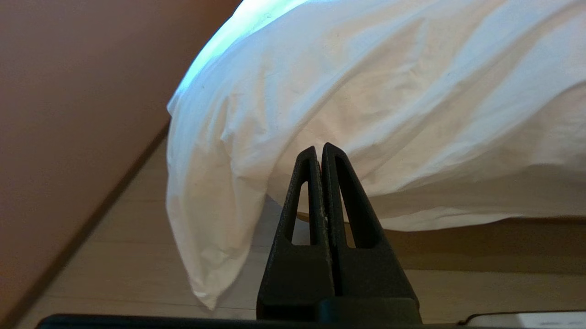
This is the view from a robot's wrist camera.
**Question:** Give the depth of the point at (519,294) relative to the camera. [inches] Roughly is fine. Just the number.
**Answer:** 28

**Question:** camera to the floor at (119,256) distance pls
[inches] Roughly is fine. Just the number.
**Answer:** 37

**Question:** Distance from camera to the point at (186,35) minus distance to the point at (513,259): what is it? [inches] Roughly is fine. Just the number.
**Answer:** 39

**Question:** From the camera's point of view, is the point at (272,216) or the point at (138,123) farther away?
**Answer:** point at (138,123)

